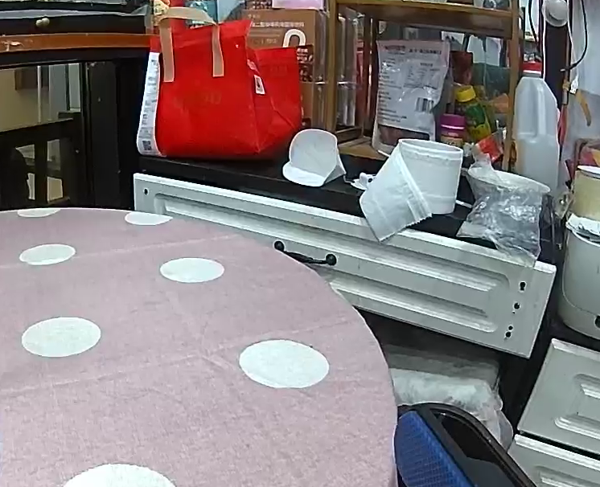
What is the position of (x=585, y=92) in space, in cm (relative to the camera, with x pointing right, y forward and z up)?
(59.1, 84.8, 30.6)

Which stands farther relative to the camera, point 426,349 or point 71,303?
point 426,349

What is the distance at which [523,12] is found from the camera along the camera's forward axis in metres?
0.881

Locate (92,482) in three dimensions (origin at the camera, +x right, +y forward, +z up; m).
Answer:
(-0.116, 0.245, -0.140)

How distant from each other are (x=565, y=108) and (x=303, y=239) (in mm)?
596

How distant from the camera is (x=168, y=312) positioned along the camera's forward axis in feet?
1.478

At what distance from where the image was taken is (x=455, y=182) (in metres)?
0.717

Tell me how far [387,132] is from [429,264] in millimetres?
326

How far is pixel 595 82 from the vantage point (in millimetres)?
885

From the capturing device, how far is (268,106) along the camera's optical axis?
0.888 meters

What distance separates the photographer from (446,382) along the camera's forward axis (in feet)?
2.503

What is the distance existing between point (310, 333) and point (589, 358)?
0.495 metres

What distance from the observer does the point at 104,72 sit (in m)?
1.338

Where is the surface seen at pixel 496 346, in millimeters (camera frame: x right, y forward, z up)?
(308, 710, -151)

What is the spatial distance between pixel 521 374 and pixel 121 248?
635mm

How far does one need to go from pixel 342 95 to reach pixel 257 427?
0.857 metres

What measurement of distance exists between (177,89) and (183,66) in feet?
0.156

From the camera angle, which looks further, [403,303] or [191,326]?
[403,303]

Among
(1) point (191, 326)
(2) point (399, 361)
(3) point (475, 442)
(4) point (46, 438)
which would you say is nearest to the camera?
(4) point (46, 438)

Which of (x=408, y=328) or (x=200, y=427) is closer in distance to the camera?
(x=200, y=427)

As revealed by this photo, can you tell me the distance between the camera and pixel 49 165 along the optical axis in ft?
4.724

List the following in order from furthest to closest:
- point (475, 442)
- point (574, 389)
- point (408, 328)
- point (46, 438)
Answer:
point (408, 328), point (574, 389), point (475, 442), point (46, 438)

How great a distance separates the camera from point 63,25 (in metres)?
0.795
